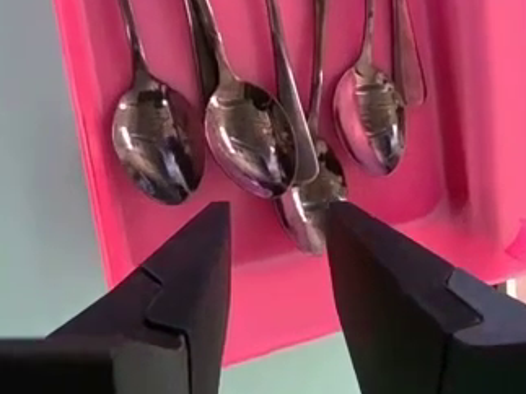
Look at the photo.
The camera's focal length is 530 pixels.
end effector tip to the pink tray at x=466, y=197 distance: 18 centimetres.
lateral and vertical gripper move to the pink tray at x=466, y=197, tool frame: Right by 10 centimetres, down by 6 centimetres.
